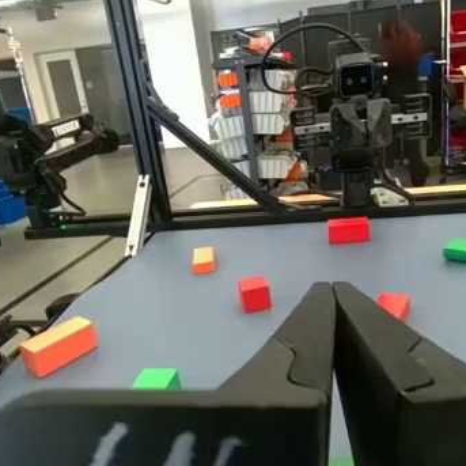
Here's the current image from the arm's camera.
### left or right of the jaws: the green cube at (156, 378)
left

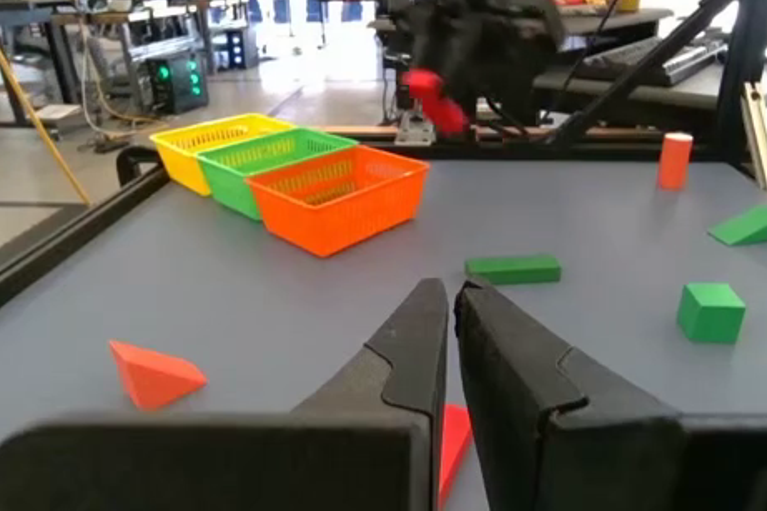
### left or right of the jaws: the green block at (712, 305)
right

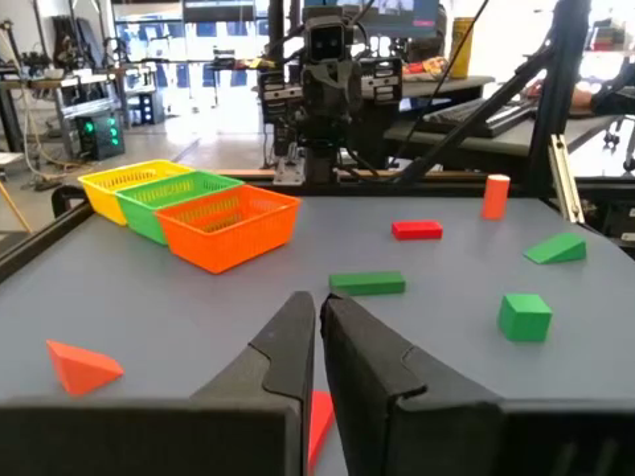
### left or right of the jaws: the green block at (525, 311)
right

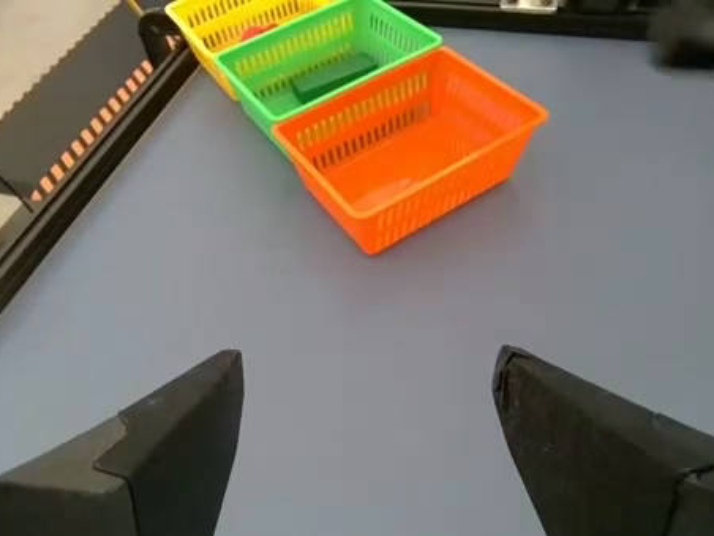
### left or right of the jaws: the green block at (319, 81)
left

